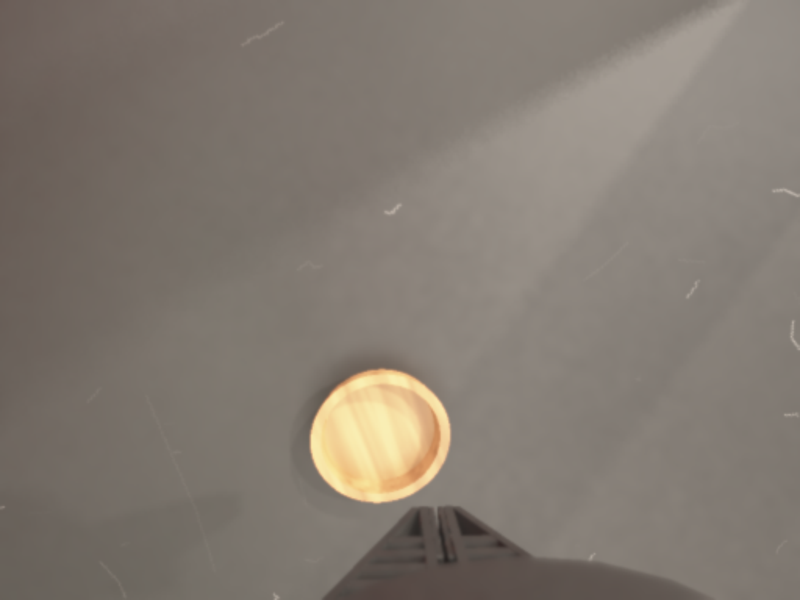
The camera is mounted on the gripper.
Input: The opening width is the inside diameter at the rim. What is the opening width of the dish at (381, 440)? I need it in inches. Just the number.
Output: 1.8
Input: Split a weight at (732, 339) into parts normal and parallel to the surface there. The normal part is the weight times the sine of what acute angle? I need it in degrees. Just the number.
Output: 90
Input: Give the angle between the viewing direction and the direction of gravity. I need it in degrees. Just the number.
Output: 13
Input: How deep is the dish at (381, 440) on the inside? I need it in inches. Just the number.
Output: 0.3
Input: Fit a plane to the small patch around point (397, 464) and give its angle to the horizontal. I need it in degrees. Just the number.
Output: 0
